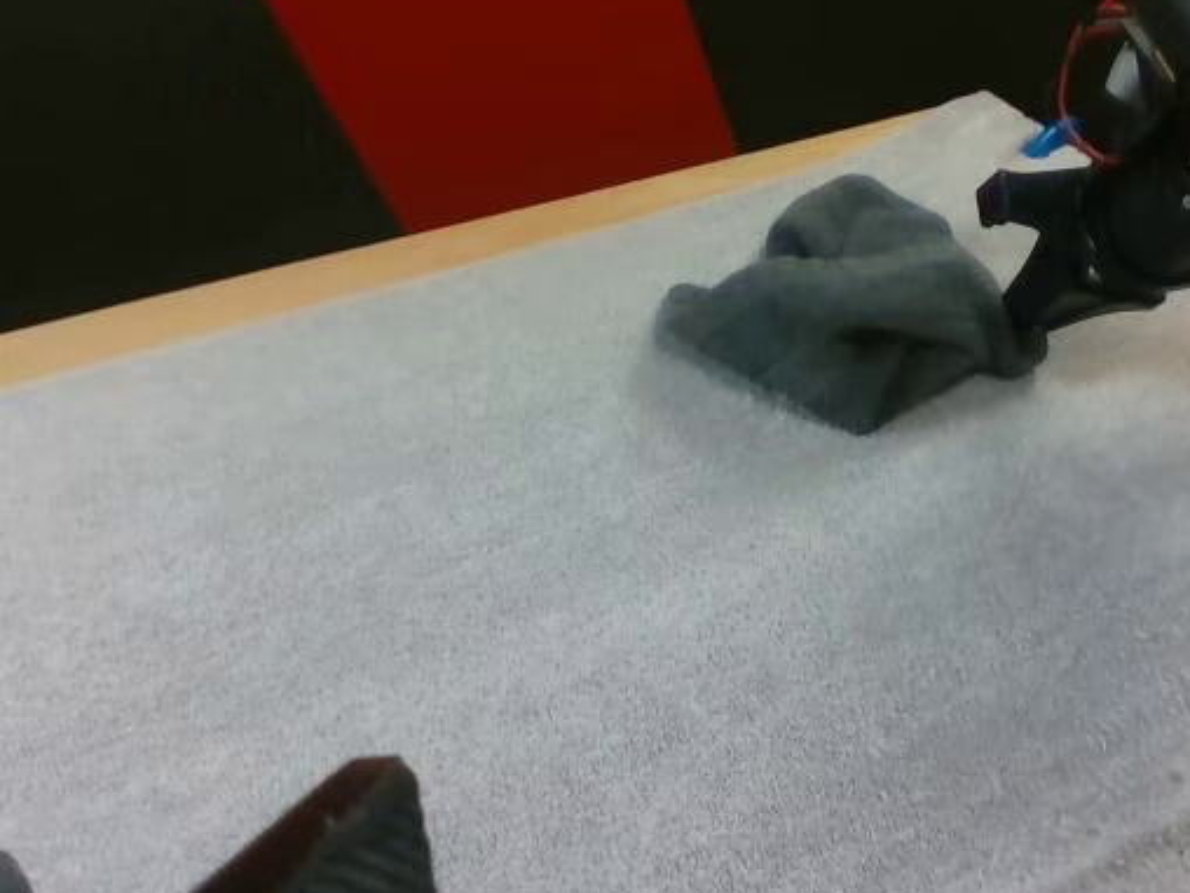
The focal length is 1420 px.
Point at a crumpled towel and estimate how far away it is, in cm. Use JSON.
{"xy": [856, 301], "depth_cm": 64.5}
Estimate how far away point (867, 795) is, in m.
0.485
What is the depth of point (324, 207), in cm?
107.8
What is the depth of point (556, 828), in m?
0.466
